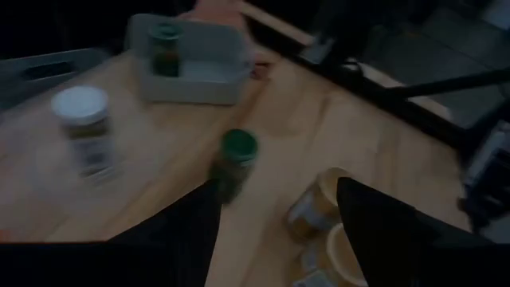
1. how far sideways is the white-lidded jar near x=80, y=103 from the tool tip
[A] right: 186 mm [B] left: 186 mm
B
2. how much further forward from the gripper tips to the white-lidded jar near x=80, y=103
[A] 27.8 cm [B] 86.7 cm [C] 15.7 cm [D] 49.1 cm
C
